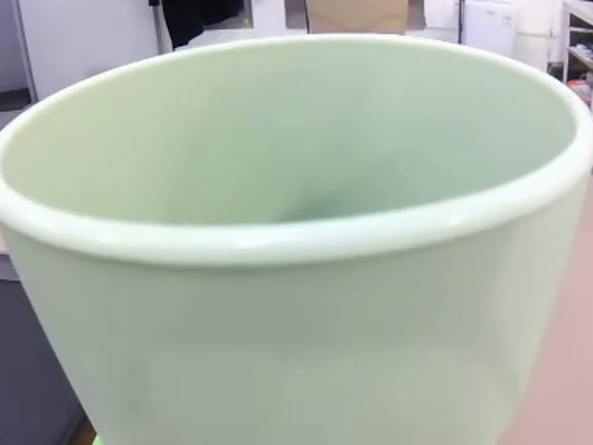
Work out how far the surface at (218,433) is from the surface at (41,36). Tell me briefly. Taking depth into account, the surface at (218,433) and the surface at (41,36) are 445.7 cm apart.
How much is the distance from the surface at (323,193) to the surface at (291,251)? Tell me briefly. A string stretched from the surface at (323,193) to the surface at (291,251) would measure 7.3 cm.
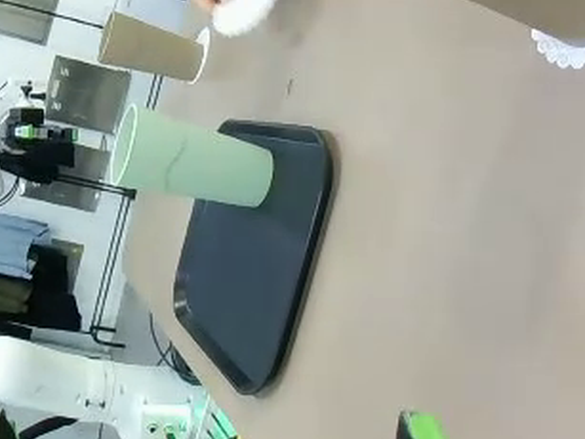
Work out how far the surface at (25,313) is from the surface at (176,226). Tell me briefly. Taking depth into account, the surface at (25,313) and the surface at (176,226) are 348.4 cm apart.
How much is the distance from the surface at (423,188) to the surface at (391,63)? Tell me briefly. A string stretched from the surface at (423,188) to the surface at (391,63) would measure 13.0 cm.
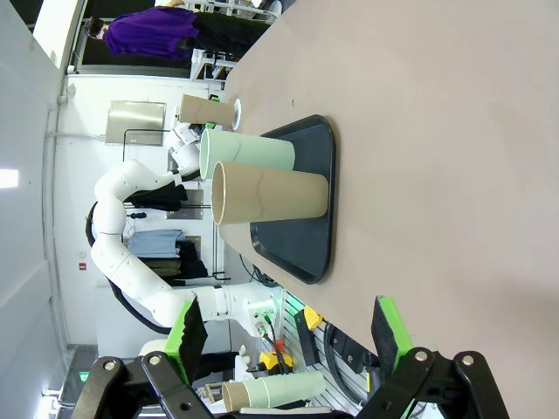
Work out how far the surface at (436,313) is from the surface at (82,265). Tell me briefly. Taking depth into account, the surface at (436,313) and the surface at (82,265) are 449.9 cm apart.
How much is the distance from the surface at (162,400) to the surface at (196,276)? Tell me briefly. A string stretched from the surface at (162,400) to the surface at (196,276) would measure 429.1 cm.
